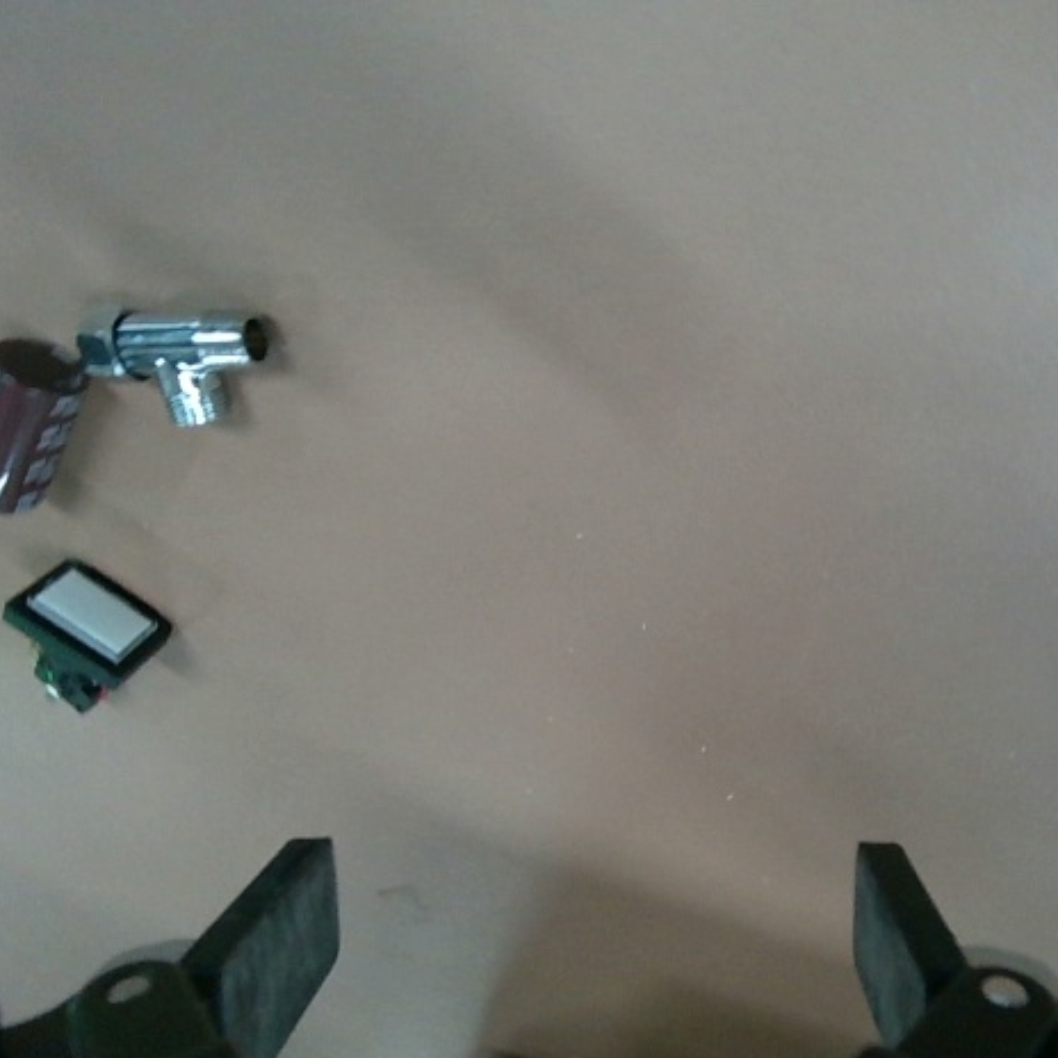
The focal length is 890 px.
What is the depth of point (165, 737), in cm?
39.7
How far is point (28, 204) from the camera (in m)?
0.296
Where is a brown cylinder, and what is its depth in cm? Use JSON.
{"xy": [28, 400], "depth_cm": 29.9}
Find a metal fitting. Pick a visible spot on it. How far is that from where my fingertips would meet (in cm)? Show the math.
Where the fingertips would meet: pixel (594, 891), depth ≈ 16.4 cm
Metal fitting: pixel (194, 347), depth ≈ 28.8 cm
Ahead = object depth - fingertip depth = 28.8 - 16.4 = 12.4 cm
Right of the fingertips ≈ -13.9 cm
Down from the fingertips ≈ -13.1 cm
Straight-line distance = √(ahead² + right² + down²) = √(12.4² + (-13.9)² + (-13.1)²) = 22.8 cm
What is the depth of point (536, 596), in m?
0.333
